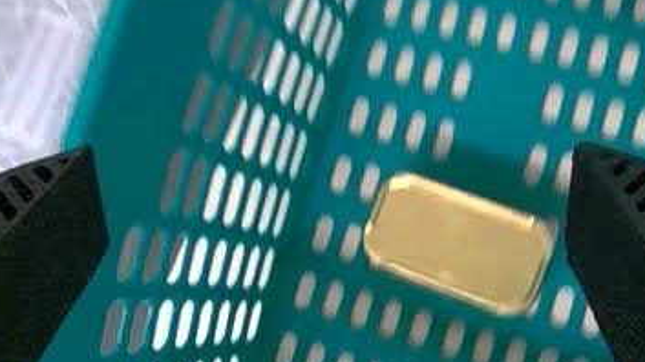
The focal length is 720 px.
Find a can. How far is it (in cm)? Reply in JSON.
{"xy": [457, 247], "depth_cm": 36.0}
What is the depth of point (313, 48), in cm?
38.8
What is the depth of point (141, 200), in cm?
27.6
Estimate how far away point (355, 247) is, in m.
0.421
